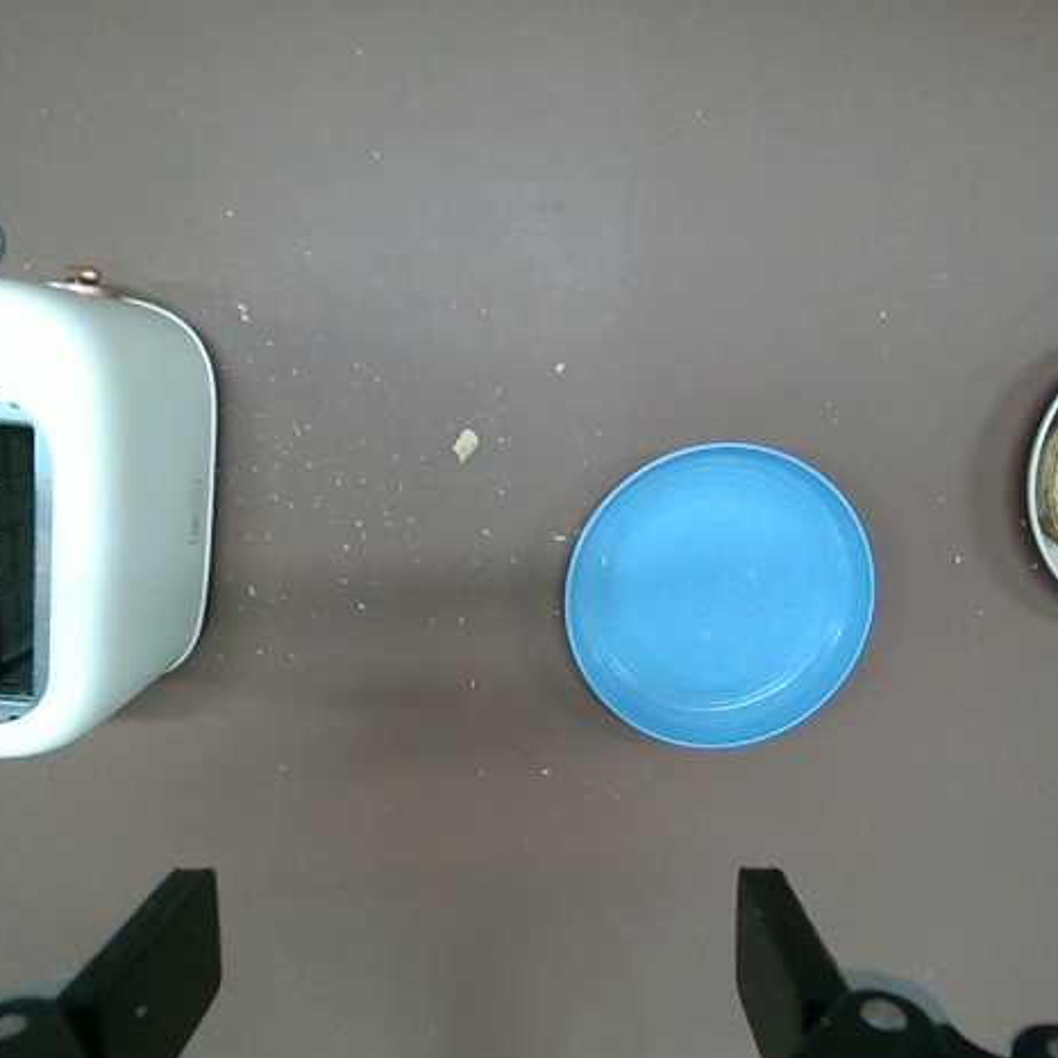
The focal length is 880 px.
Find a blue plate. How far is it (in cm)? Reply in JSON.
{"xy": [718, 591], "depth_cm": 57.4}
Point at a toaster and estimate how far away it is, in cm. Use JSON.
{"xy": [66, 391], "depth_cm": 38.2}
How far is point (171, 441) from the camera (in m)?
0.47
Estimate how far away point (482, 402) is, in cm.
54.9
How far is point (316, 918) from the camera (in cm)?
60.9
